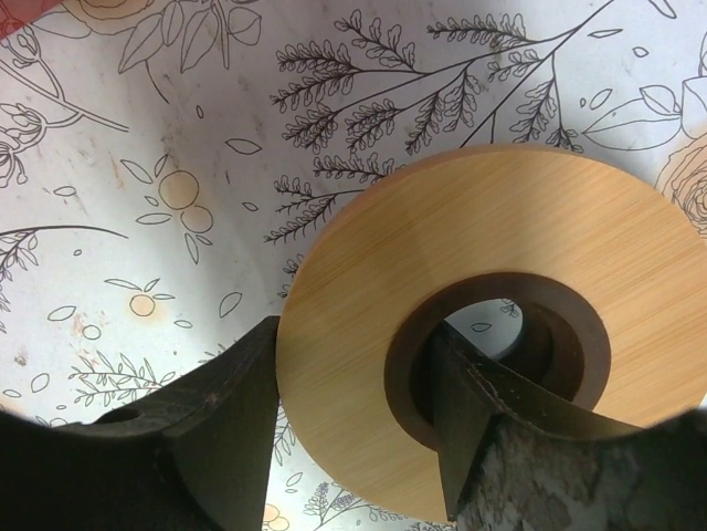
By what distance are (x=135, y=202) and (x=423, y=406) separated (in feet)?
0.345

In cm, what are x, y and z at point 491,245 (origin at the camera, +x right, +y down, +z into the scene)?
(3.4, -0.5, 11.7)

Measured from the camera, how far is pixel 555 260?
0.388ft

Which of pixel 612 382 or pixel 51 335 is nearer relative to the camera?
pixel 612 382

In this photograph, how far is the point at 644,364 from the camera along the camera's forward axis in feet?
0.429

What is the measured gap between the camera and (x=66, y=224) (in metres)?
0.148

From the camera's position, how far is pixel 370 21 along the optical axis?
123 millimetres

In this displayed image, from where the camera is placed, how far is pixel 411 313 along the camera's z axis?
12.4 cm

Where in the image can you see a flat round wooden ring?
(504,232)

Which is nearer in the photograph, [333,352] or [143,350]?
[333,352]

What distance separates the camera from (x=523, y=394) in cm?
8.5

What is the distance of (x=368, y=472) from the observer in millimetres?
146

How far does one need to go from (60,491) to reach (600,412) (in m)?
0.138

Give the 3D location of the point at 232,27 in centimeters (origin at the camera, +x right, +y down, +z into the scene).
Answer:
(-3.2, -6.2, 12.6)

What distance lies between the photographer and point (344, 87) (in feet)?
0.425

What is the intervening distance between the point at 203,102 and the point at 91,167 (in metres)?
0.040

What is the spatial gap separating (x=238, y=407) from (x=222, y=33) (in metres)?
0.096

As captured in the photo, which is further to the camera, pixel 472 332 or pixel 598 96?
pixel 472 332
